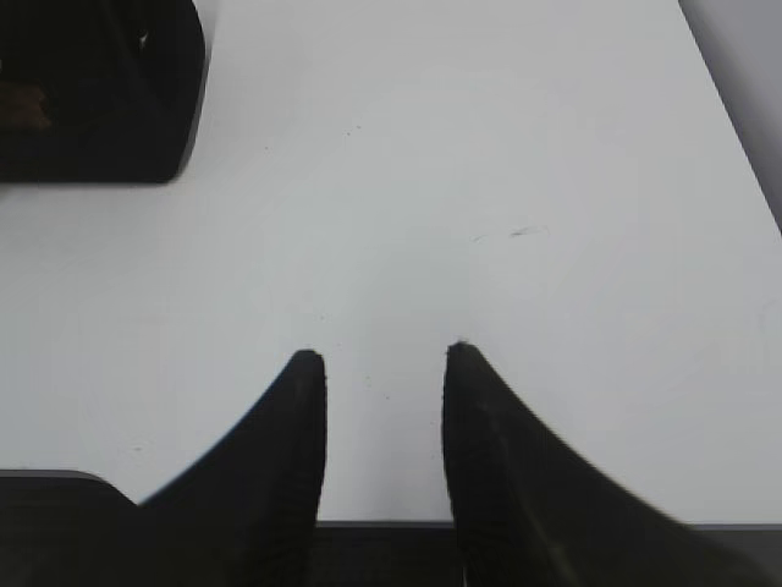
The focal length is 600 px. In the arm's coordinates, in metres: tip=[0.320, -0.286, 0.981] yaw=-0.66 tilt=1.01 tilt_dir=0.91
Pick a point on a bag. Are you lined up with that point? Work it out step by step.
Bag: at (99, 99)
Where the gripper would land if it went straight down: (378, 557)
Offset right in the picture ≈ -0.171 m
Offset up in the picture ≈ 0.250 m
Picture right, in the arm's axes = (cos(yaw), sin(yaw)) = (cos(-0.66), sin(-0.66)) = (0.790, -0.613)
Picture up, in the arm's axes = (-sin(yaw), cos(yaw)) = (0.613, 0.790)
Move = offset right · picture right + offset up · picture up = -0.171 · (0.790, -0.613) + 0.250 · (0.613, 0.790) = (0.018, 0.302) m
New position = tip + move = (0.320, -0.286) + (0.018, 0.302) = (0.338, 0.016) m
Distance to move = √(0.018² + 0.302²) = 0.303 m
Lined up (within 0.02 m)? 0.303 ≥ 0.02, so no
